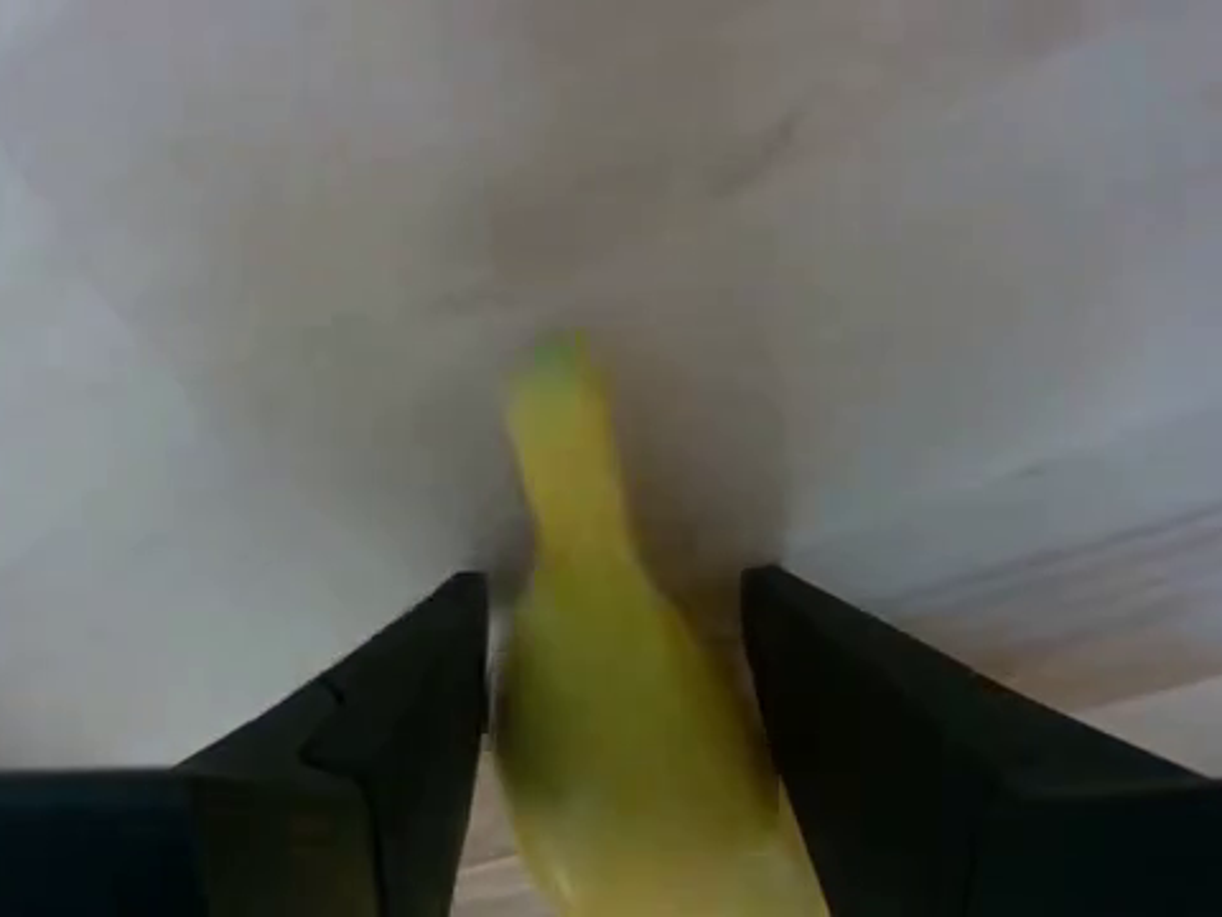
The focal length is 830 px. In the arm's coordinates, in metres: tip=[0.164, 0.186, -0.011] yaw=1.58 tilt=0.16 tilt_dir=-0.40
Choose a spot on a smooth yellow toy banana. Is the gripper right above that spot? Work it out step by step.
Smooth yellow toy banana: pixel (645, 798)
Spot straight below the gripper: (618, 611)
Error right in the picture ≈ 0.003 m
Error up in the picture ≈ -0.009 m
Picture right, in the arm's axes = (cos(yaw), sin(yaw)) = (cos(1.58), sin(1.58)) = (-0.009, 1.000)
Picture up, in the arm's axes = (-sin(yaw), cos(yaw)) = (-1.000, -0.009)
Move = error right * picture right + error up * picture up = 0.003 * (-0.009, 1.000) + (-0.009) * (-1.000, -0.009) = (0.009, 0.003) m
New position = tip + move = (0.164, 0.186) + (0.009, 0.003) = (0.173, 0.189) m
Distance to move = sqrt(0.009^2 + 0.003^2) = 0.009 m
Lined up (within 0.02 m)? 0.009 < 0.02, so yes
